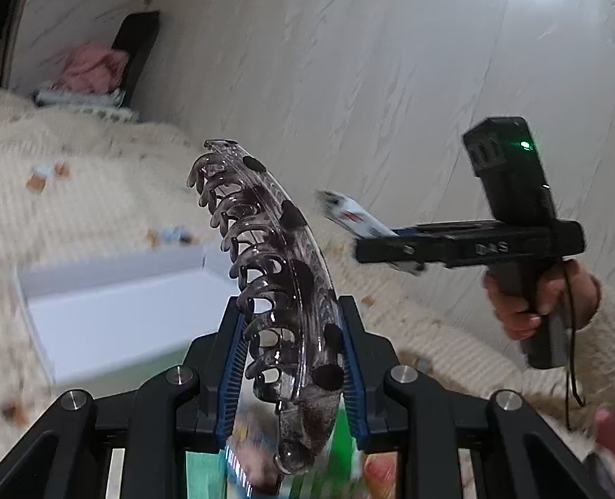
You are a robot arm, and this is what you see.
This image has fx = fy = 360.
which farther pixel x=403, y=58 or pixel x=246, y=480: pixel x=403, y=58
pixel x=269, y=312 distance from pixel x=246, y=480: 13.3 cm
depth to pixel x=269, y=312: 10.4 cm
